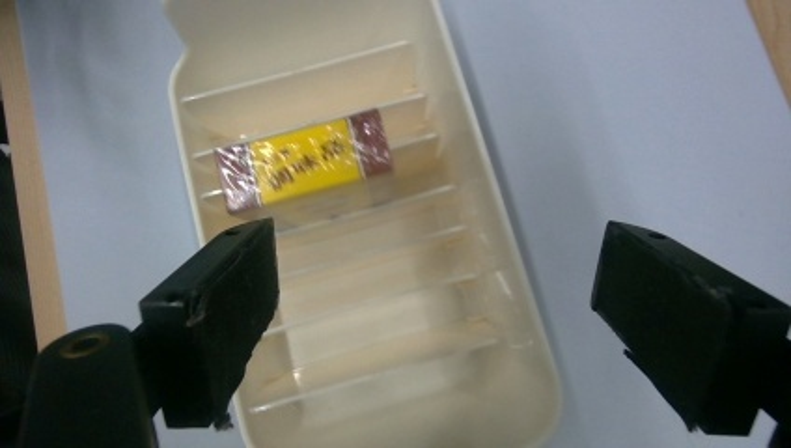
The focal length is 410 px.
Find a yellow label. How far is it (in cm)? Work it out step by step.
Position in the image: (303, 159)
Opposite edges: (257, 173), (353, 148)
Span in pixels = √((353 - 257)² + (173 - 148)²) = 99 px
Physical span ≈ 3.3 cm
Depth = focal length × physical span / span in pixels = 410 × 3.3 / 99 = 13.7 cm
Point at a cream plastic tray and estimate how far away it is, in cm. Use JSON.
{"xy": [402, 359], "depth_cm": 24.6}
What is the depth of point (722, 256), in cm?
26.4
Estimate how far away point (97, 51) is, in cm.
27.3
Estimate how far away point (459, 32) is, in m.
0.28
